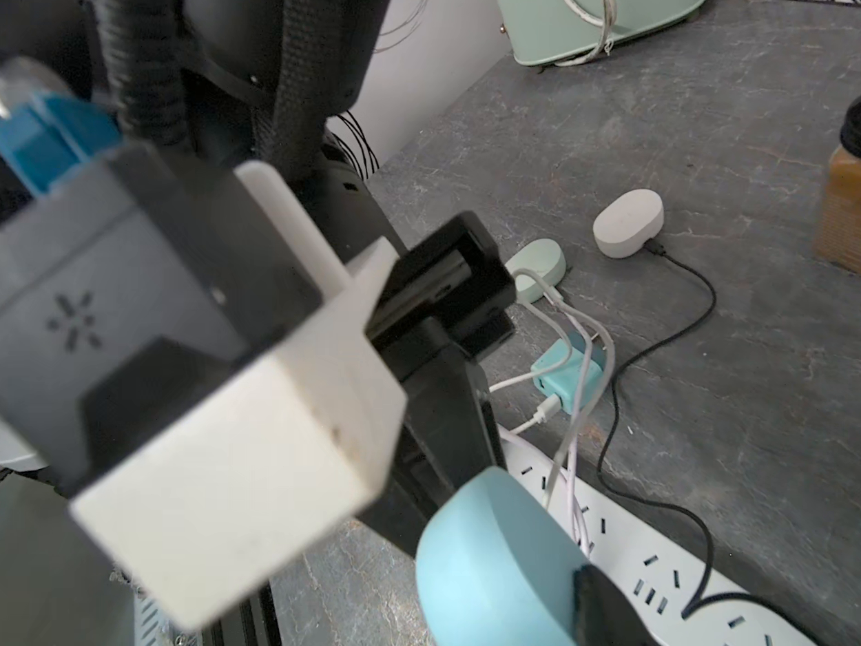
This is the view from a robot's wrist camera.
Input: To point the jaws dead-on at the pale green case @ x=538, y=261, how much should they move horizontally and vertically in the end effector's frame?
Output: The gripper should go 5.7 centimetres right and 6.3 centimetres down.
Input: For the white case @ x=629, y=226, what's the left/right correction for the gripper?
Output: It comes to 14.5 centimetres right.
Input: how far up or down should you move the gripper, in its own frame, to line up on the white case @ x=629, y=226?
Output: The gripper's vertical error to the white case @ x=629, y=226, expressed in its own frame, is 4.5 centimetres down.
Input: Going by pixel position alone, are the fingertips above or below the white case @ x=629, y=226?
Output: In the image, the fingertips are below the white case @ x=629, y=226.
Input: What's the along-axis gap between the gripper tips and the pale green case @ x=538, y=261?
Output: 31.5 centimetres or so.
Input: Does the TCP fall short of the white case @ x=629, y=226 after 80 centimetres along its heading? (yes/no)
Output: no
